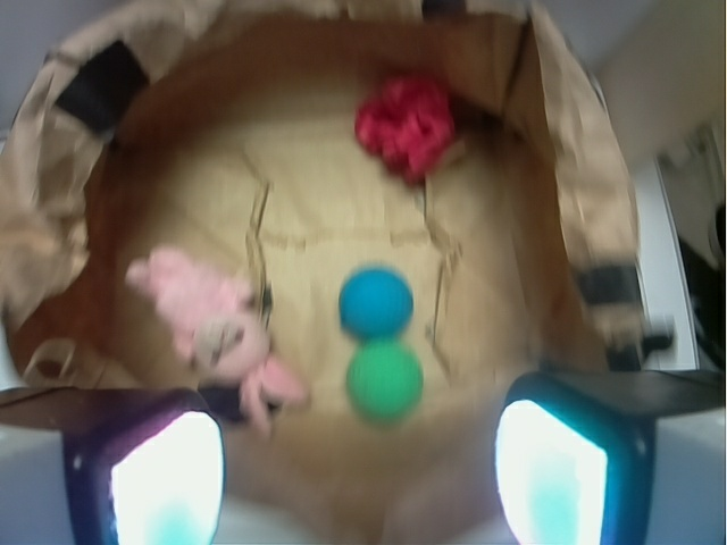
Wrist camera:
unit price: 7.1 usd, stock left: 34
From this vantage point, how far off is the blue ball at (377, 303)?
7.7 inches.
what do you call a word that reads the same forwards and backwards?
a palindrome
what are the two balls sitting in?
a brown paper bag
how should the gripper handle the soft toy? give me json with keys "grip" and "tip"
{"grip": "gentle but secure", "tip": "grab it around the body and lift slowly so it doesn't snag"}
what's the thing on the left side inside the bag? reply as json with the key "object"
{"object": "pink plush bunny"}
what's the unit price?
the unit price is 7.1 usd.
